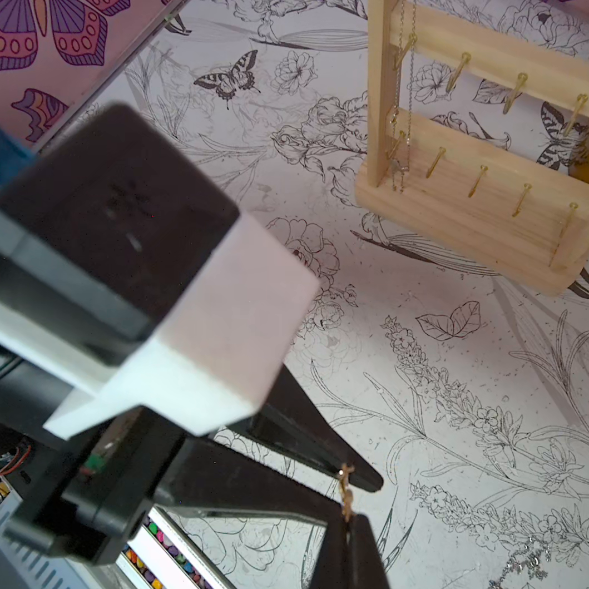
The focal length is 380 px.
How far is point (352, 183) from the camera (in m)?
0.437
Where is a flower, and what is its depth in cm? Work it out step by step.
Position in the image: (295, 73)
Endpoints: (276, 91), (311, 56)
Apparent size = sqrt((311 - 276)^2 + (91 - 56)^2) = 49 px
Actual size ≈ 6.2 cm
Depth = focal length * actual size / apparent size = 380 * 6.2 / 49 = 48.1 cm
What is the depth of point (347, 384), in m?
0.384
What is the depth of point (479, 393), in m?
0.371
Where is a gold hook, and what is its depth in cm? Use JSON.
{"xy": [465, 57], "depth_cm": 25.6}
